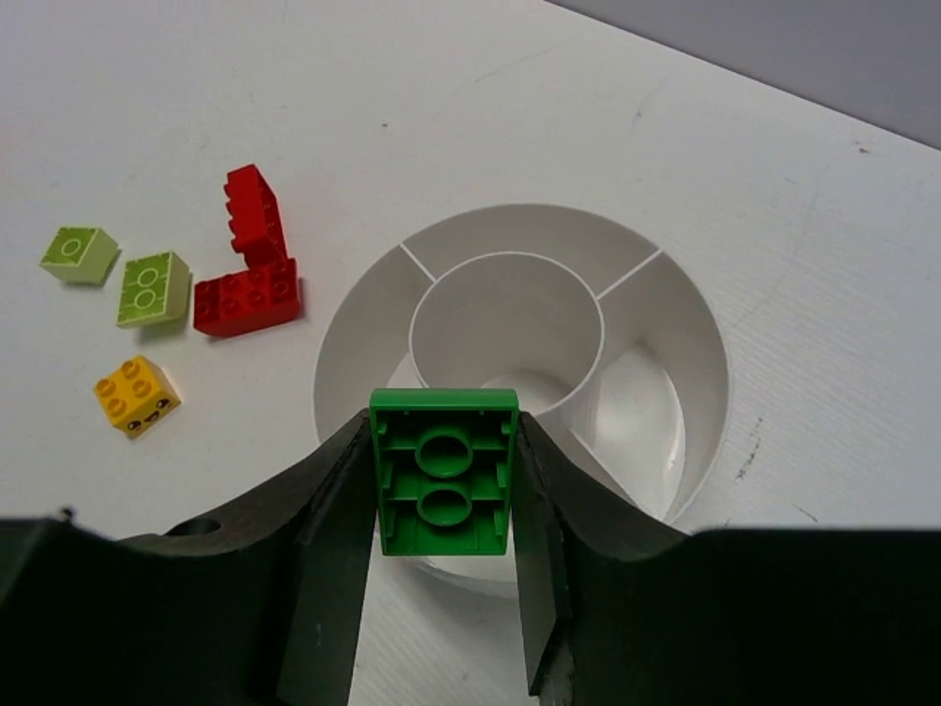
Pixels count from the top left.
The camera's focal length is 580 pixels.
How far must the fingertips go to be at the glossy oblong green brick at <80, 256>?
Answer:
34.4cm
